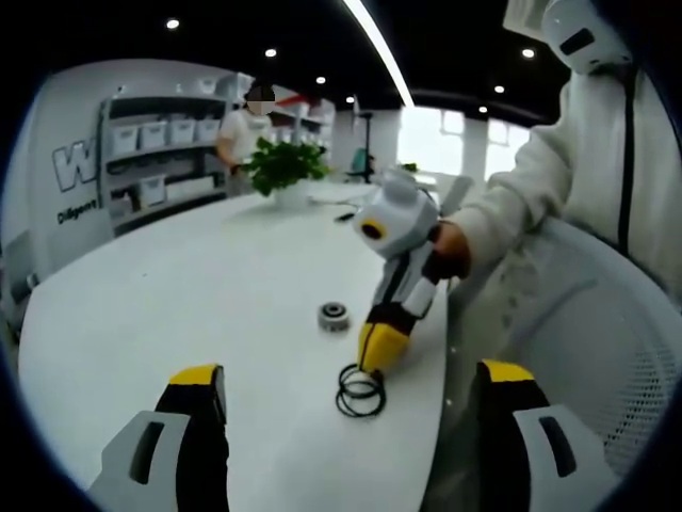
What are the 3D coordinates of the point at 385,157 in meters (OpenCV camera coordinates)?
(0.915, -2.531, 5.027)

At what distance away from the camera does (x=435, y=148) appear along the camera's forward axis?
457.2 cm

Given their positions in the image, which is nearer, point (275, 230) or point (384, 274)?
point (384, 274)

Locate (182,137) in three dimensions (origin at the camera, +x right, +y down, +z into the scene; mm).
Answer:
(-1598, -1211, 1512)

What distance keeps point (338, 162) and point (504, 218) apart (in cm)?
554.5

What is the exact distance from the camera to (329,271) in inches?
16.80

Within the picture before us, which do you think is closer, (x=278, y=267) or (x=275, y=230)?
(x=278, y=267)

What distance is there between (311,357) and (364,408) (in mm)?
84

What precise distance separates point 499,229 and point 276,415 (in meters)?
0.319

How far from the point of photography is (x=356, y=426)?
16.1 cm

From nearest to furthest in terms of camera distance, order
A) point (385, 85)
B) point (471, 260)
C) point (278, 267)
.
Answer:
point (471, 260)
point (278, 267)
point (385, 85)

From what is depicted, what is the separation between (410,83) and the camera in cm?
347.8

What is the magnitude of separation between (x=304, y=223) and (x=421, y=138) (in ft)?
16.937

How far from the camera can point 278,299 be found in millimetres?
334

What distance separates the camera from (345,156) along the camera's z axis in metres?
5.141

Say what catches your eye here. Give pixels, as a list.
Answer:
- rings (360, 390)

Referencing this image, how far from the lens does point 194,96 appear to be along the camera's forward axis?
1.411 metres

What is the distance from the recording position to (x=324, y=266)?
44.4 cm
